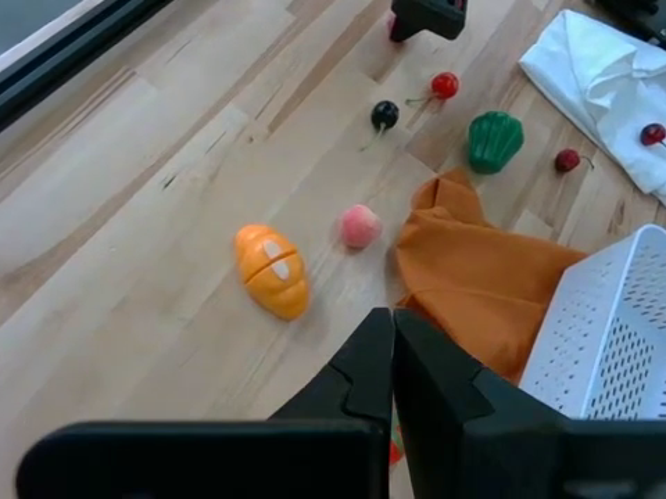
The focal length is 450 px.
If the gripper is at the image centre, which way, right or left, must it move in the image to get away from the white basket at x=655, y=347?
A) right
B) left
B
Does nudging the pink produce on its left side, as the camera sees it, move it closer or farther, relative to the green pepper at x=496, y=129?
A) closer
B) farther
A
If every pixel's x is replaced by the image width minus x, which side of the pink produce does the green pepper at x=496, y=129 land on, left or right?
A) left
B) right
A
